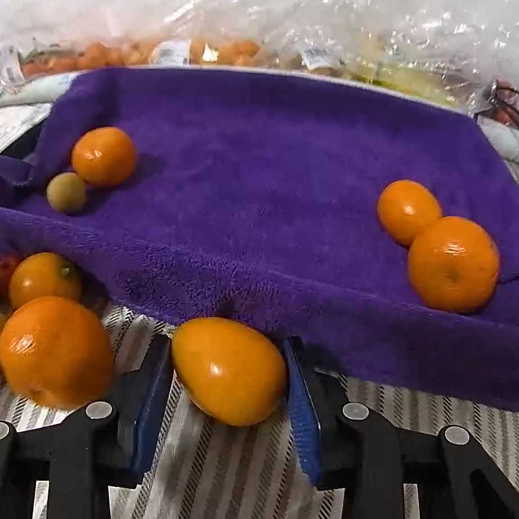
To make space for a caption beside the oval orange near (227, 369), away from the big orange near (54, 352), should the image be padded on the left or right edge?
right

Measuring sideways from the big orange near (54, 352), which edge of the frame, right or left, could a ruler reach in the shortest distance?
left

